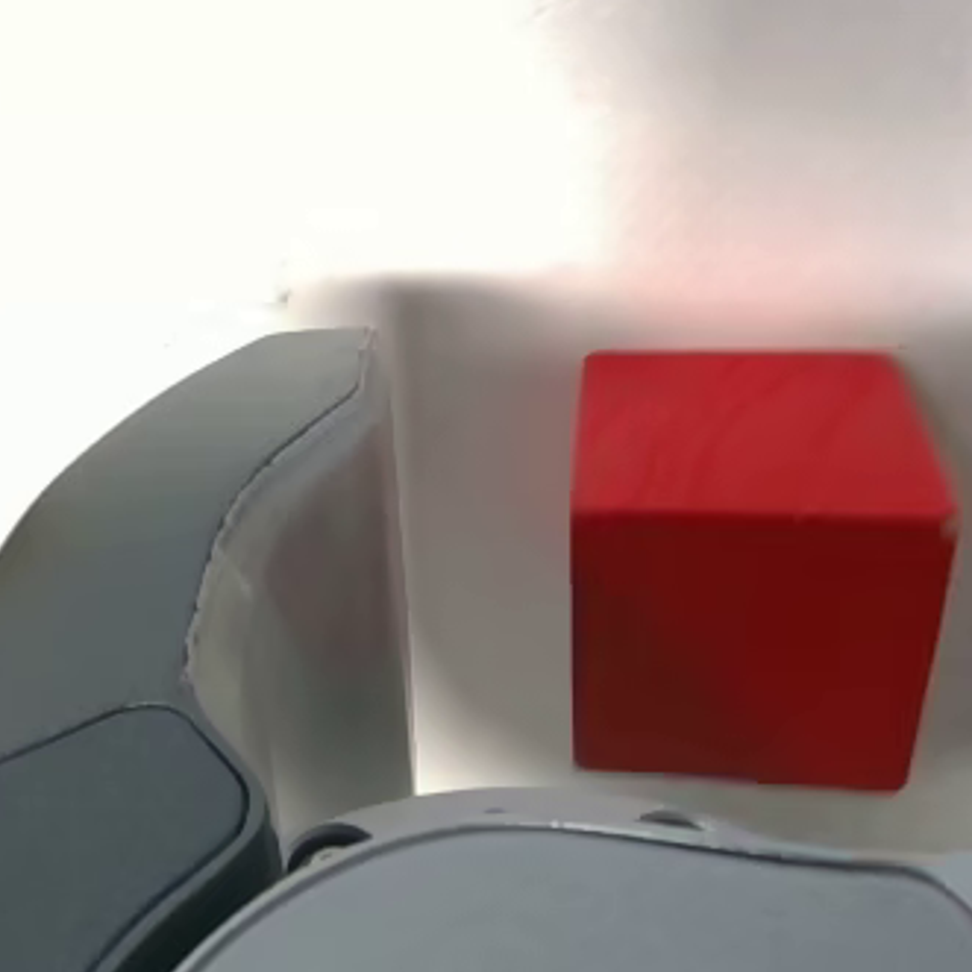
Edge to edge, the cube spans 39 mm.
